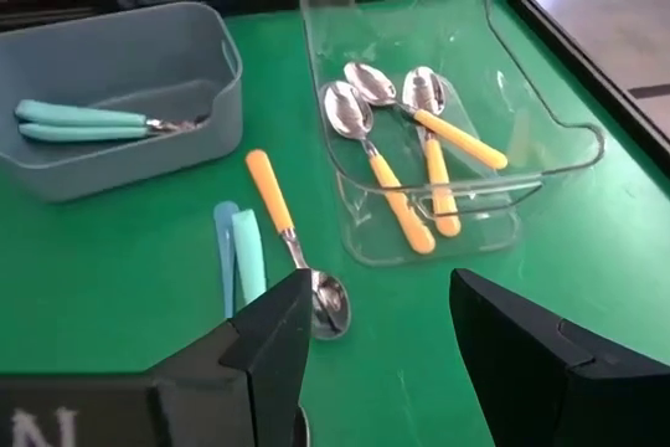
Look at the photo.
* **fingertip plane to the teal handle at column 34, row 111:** 264 millimeters
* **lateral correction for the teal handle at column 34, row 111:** Left by 289 millimeters
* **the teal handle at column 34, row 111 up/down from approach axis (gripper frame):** Up by 23 millimeters
